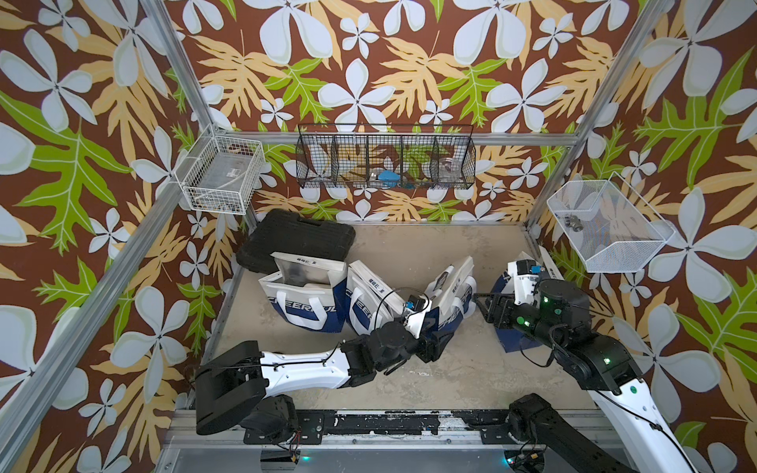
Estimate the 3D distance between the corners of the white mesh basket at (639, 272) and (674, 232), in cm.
12.6
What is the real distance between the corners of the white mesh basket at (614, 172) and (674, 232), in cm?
24.7
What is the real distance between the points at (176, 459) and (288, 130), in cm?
96.9
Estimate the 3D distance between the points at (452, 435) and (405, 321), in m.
0.359
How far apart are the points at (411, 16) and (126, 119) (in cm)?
69.9
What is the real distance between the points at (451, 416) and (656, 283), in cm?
60.2
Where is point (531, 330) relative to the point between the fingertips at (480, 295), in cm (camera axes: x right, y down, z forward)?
5.1, 4.6, -12.9
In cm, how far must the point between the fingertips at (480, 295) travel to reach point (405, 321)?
19.1
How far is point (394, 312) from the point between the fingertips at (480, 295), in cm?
20.9
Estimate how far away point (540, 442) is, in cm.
63.1
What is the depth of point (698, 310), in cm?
59.4
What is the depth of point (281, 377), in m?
0.463
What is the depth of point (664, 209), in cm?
67.2
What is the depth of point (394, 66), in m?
0.792
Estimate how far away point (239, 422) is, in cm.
46.1
